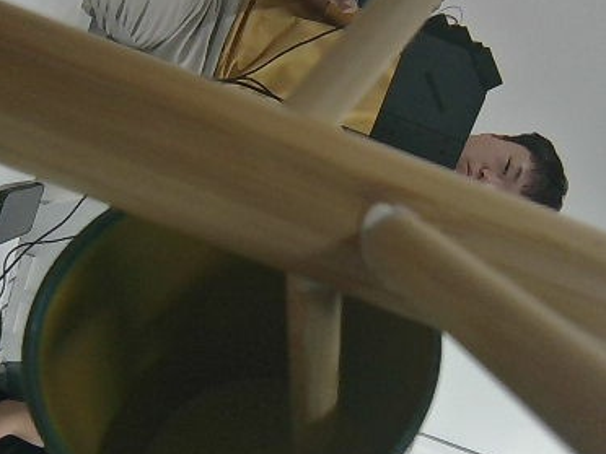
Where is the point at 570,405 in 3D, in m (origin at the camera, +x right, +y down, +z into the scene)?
(0.028, 0.019, 0.079)

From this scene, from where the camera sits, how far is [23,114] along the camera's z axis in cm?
10.8

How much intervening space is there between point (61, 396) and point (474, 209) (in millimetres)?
87

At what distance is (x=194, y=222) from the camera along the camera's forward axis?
0.113 meters

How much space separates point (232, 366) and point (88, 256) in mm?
60

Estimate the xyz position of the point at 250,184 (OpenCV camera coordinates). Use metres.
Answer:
(-0.008, -0.006, 0.110)

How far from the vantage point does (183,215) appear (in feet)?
0.368

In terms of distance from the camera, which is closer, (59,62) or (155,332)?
(59,62)

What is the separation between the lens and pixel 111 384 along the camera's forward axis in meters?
0.166

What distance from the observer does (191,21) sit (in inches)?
54.26

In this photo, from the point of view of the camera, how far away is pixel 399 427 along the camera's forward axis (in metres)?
0.146

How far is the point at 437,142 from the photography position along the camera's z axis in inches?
39.07

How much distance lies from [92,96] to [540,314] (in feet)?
0.222

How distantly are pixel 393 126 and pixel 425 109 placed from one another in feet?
0.150

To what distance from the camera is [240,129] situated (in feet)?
0.365

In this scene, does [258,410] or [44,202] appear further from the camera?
[44,202]

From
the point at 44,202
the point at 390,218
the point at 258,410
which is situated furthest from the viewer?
the point at 44,202

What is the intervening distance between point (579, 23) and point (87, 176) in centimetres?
234.4

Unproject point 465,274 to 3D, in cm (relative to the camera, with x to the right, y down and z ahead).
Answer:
(2.0, 0.6, 9.4)

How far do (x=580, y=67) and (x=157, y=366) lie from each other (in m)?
2.297

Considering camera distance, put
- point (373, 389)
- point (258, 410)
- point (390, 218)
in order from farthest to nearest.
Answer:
1. point (258, 410)
2. point (373, 389)
3. point (390, 218)

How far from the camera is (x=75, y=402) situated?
0.500ft

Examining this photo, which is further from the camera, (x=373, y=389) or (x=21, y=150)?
(x=373, y=389)
